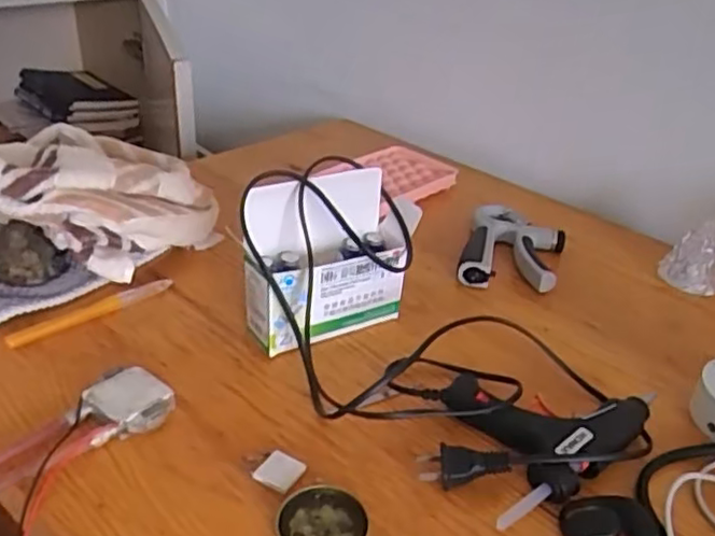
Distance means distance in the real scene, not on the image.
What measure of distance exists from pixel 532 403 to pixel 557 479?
0.228ft

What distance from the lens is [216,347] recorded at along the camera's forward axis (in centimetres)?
52.9

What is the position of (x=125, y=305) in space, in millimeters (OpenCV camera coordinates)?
(-184, 30, 558)

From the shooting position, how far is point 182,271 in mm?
628

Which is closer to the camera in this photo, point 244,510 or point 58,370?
point 244,510

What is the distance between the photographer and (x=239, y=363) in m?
0.512

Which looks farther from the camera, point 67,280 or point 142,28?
point 142,28

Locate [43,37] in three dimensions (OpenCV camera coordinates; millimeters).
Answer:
(-600, -443, 1357)

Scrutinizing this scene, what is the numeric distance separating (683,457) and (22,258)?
0.510m

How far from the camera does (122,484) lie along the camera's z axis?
41.1 centimetres

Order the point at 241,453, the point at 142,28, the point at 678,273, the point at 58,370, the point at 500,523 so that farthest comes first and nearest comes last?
the point at 142,28, the point at 678,273, the point at 58,370, the point at 241,453, the point at 500,523

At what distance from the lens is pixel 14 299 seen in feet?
1.782

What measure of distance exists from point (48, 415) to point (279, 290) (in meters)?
0.164

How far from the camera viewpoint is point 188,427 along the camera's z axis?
17.79 inches

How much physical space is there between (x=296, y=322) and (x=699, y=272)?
1.261 ft

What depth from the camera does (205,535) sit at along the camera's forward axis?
386mm

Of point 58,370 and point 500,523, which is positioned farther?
point 58,370

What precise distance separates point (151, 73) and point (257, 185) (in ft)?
2.984

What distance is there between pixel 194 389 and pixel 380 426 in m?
0.132

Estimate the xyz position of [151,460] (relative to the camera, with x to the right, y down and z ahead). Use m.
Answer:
(-0.125, 0.117, 0.428)

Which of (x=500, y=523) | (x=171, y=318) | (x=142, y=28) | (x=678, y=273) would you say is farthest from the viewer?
(x=142, y=28)

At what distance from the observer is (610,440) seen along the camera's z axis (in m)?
0.433

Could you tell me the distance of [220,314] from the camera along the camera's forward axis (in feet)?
1.842
